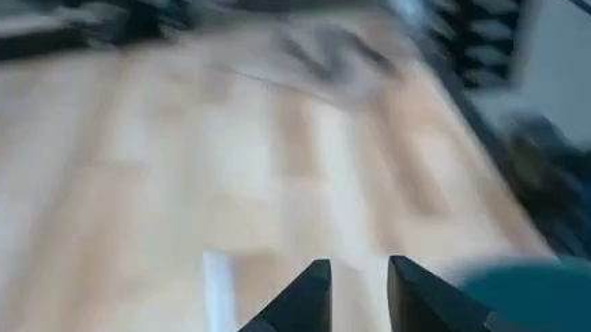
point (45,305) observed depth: 30.7 centimeters
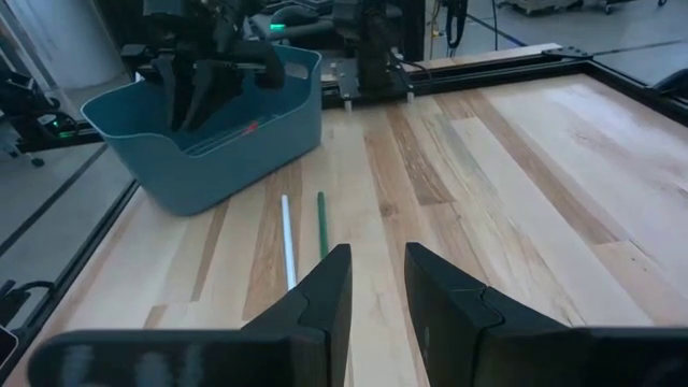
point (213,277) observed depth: 33.5 centimeters
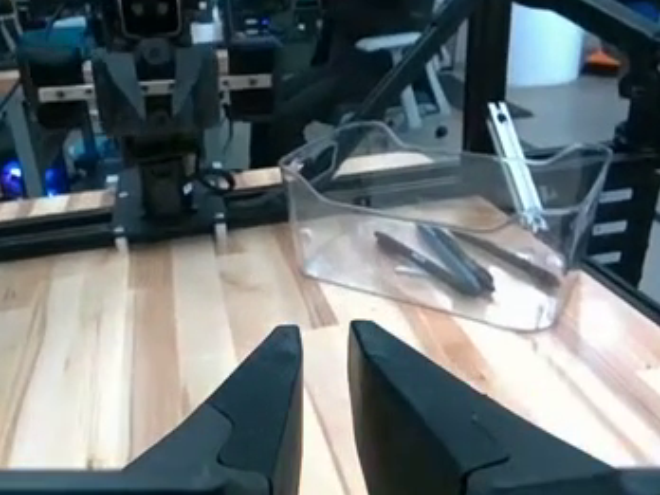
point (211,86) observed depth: 44.4 centimeters
